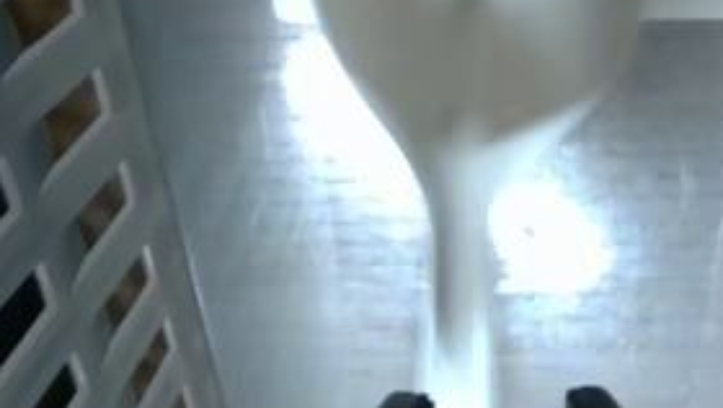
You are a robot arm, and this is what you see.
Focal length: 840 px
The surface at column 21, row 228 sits 9.5 centimeters from the camera.
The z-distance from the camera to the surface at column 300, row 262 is 12.8 centimeters.
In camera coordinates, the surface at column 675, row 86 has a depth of 10.3 centimeters.
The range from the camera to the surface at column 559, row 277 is 12.4 centimeters.
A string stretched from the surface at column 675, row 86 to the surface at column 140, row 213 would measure 7.3 centimeters.
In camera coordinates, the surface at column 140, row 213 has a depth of 11.8 centimeters.
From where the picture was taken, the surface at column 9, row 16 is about 9.1 centimeters away.
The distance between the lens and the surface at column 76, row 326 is 10.6 centimeters.
